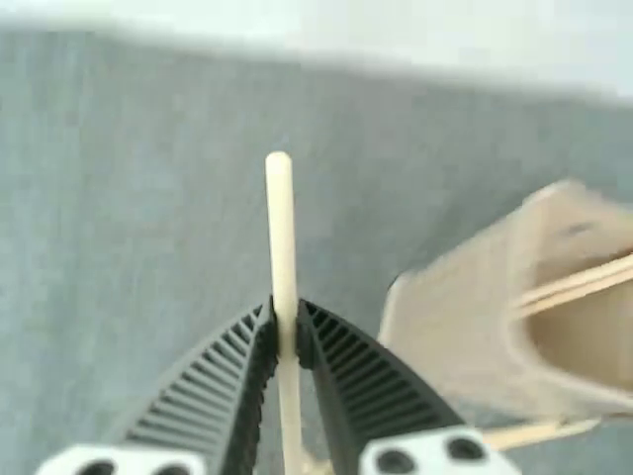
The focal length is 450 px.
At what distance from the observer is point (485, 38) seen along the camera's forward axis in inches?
13.75

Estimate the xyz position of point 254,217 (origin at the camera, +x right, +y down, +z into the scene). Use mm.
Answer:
(-44, -15, 328)

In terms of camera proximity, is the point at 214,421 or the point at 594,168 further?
the point at 594,168

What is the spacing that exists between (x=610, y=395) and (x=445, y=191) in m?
0.214

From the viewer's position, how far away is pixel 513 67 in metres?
0.381

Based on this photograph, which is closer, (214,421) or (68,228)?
(214,421)

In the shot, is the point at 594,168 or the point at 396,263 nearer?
the point at 396,263

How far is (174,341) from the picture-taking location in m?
0.295

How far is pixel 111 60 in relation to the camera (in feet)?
1.110

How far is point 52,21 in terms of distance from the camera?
1.097 ft

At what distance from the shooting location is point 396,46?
1.175 feet

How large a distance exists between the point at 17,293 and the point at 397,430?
28.9 cm

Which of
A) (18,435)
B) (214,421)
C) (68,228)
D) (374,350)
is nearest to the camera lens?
(214,421)

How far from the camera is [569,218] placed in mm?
202

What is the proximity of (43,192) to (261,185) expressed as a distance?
0.148 meters

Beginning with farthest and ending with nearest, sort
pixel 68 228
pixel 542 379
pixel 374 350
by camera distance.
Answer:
pixel 68 228
pixel 542 379
pixel 374 350

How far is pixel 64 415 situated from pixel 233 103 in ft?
0.796

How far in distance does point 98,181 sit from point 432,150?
0.847 ft

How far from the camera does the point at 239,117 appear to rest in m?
0.347

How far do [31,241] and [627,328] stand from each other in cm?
34.7

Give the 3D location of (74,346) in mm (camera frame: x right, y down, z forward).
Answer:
(-151, 68, 283)

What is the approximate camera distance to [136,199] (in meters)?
0.316

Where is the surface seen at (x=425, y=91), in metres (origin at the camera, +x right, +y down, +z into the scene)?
(0.096, -0.126, 0.385)
